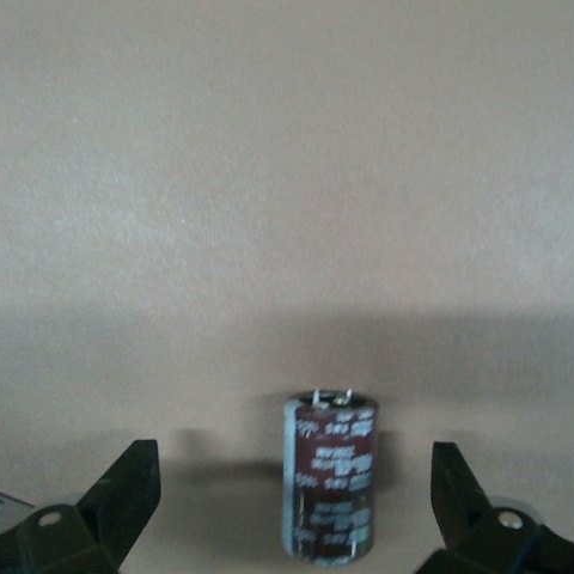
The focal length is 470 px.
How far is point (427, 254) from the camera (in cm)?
16.5
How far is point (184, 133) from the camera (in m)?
0.164
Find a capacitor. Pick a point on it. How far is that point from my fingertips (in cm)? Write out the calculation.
Where the fingertips would meet: at (295, 467), depth ≈ 16.4 cm
Capacitor: at (329, 429), depth ≈ 13.5 cm
Ahead = object depth − fingertip depth = 13.5 − 16.4 = -2.9 cm
Right of the fingertips ≈ 1.2 cm
Down from the fingertips ≈ -2.2 cm
Distance = √(ahead² + right² + down²) = √((-2.9)² + 1.2² + (-2.2)²) = 3.8 cm
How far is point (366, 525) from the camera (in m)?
0.140
